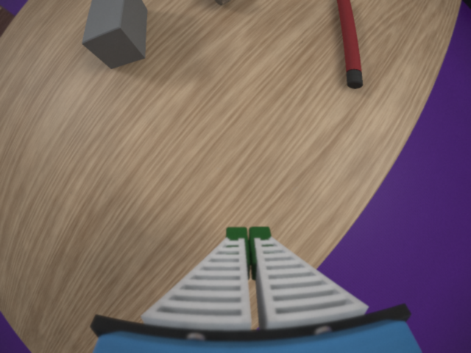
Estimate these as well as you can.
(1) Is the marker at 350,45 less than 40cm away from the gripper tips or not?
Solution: Yes.
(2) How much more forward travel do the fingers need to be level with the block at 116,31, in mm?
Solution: 87mm.
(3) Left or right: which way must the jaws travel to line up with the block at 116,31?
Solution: Left.
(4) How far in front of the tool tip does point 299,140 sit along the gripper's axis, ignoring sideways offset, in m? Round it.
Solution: 0.09m.
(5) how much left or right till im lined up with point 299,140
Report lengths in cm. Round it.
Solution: 5cm to the right.
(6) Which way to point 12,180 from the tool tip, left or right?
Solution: Left.
